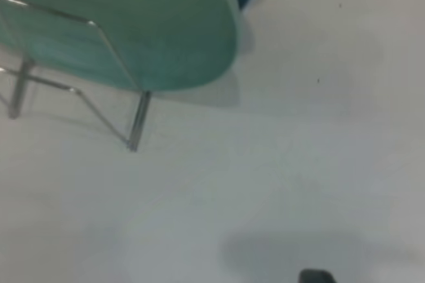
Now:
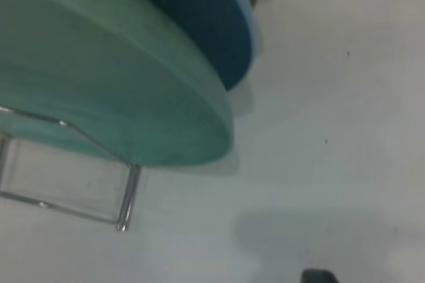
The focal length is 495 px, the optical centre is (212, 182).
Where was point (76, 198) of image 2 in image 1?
[91, 121]
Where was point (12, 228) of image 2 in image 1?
[32, 146]
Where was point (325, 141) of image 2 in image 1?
[317, 78]
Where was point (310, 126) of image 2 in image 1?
[303, 64]
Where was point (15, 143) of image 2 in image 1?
[37, 70]
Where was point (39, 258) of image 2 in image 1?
[56, 172]
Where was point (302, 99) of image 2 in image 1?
[297, 41]
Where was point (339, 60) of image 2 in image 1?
[331, 8]
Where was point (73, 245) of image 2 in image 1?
[87, 163]
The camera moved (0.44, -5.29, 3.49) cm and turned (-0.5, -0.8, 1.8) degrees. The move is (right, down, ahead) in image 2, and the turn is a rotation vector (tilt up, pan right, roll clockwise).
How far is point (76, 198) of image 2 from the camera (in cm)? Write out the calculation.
Match in image 1: (91, 121)
Lens distortion: small
With the camera's turn undone = (91, 121) rotated by (0.5, 0.8, -1.8) degrees = (96, 121)
Parallax in y = 121 - 198 = -77 px
Pixels from centre = 121 - 182 = -61 px
Depth = (focal length · move down - pixels from centre · move ahead) / parallax = (495 · (-5.29) - (-61) · 3.49) / (-77) = (-2618.55 - (-212.89)) / (-77) = -2405.66 / (-77) = 31.2 cm
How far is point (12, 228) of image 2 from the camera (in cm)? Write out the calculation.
Match in image 1: (32, 146)
Lens distortion: small
With the camera's turn undone = (32, 146) rotated by (0.5, 0.8, -1.8) degrees = (39, 147)
Parallax in y = 147 - 228 = -81 px
Pixels from centre = 147 - 182 = -35 px
Depth = (focal length · move down - pixels from centre · move ahead) / parallax = (495 · (-5.29) - (-35) · 3.49) / (-81) = (-2618.55 - (-122.15)) / (-81) = -2496.4 / (-81) = 30.8 cm
